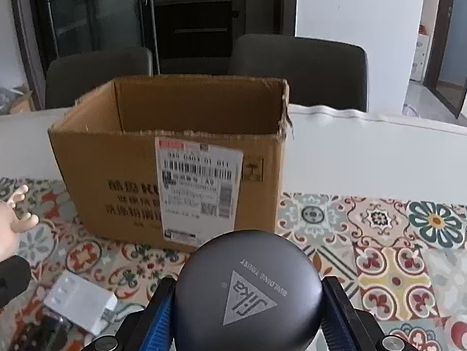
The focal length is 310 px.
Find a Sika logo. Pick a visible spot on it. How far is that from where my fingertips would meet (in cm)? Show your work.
Where the fingertips would meet: at (250, 289), depth ≈ 12.9 cm
Sika logo: at (245, 299), depth ≈ 9.9 cm
Ahead = object depth − fingertip depth = 9.9 − 12.9 = -3.0 cm
Right of the fingertips ≈ -0.2 cm
Down from the fingertips ≈ -0.5 cm
Total distance = √(ahead² + right² + down²) = √((-3.0)² + (-0.2)² + (-0.5)²) = 3.0 cm
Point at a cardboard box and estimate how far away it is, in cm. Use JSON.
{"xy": [102, 144], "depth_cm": 25.0}
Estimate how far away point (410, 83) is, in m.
3.099
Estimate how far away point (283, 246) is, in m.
0.113
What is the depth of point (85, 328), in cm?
25.4
